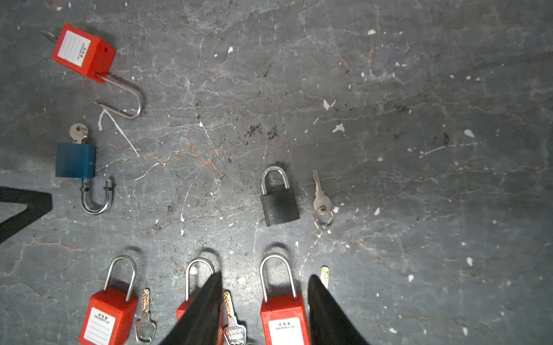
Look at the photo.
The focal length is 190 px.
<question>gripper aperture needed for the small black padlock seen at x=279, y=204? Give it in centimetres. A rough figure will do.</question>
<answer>3 cm or so.</answer>
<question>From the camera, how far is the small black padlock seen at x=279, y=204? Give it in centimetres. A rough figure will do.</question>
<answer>Close to 18 cm.</answer>
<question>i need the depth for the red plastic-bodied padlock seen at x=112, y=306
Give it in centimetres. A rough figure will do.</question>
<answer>19 cm.</answer>
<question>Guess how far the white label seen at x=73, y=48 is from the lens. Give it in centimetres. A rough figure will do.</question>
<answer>Its depth is about 20 cm.</answer>
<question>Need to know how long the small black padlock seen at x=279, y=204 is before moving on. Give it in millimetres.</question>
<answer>It's 51 mm long.</answer>
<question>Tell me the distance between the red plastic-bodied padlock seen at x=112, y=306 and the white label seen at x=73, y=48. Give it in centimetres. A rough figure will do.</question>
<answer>Best guess: 25 cm.</answer>
